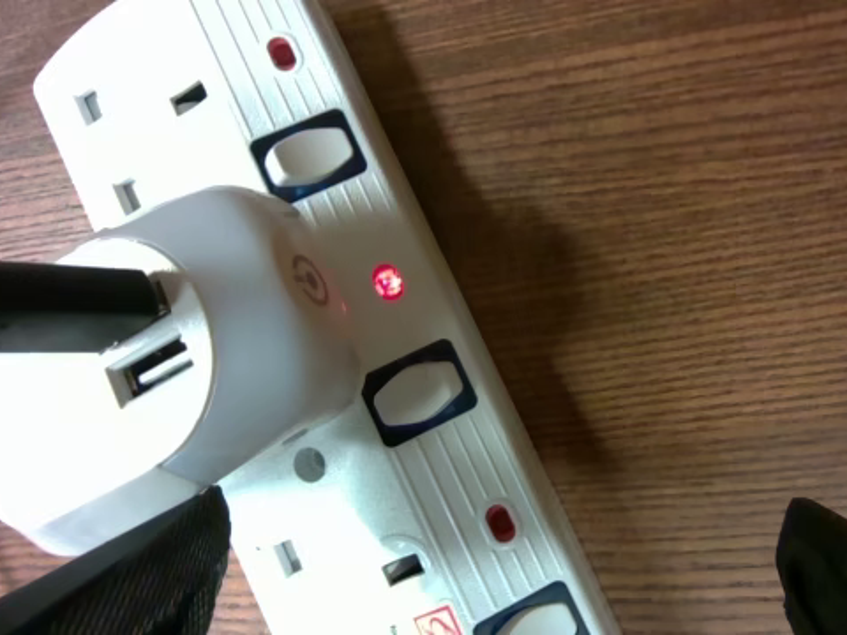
Question: For the fingertips to meet the white plug @ 99,433, what sideways, vertical and forward/back shift is required?
Answer: 59mm left, 21mm up and 4mm back

